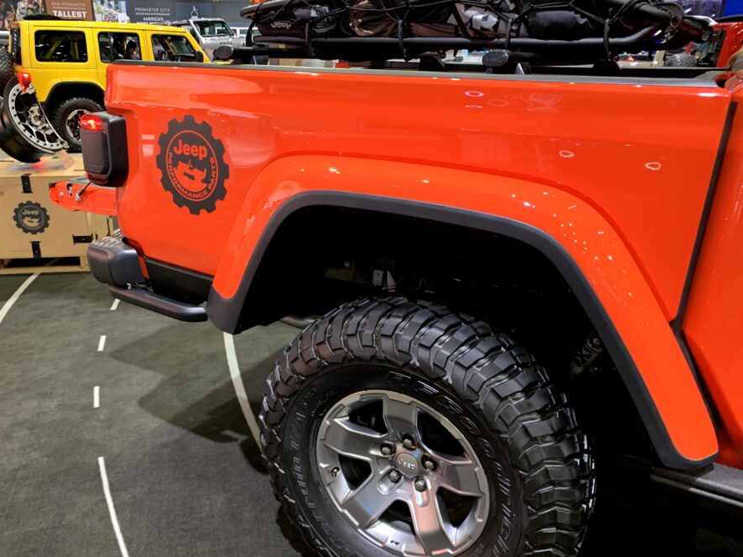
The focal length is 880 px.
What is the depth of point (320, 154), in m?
2.249
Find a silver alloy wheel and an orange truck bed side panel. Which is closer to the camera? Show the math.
Silver alloy wheel: pixel (402, 477), depth ≈ 234.7 cm
Orange truck bed side panel: pixel (454, 161), depth ≈ 209.9 cm
Comparison: 209.9 < 234.7
Answer: orange truck bed side panel
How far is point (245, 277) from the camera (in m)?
2.357
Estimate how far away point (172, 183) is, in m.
2.549
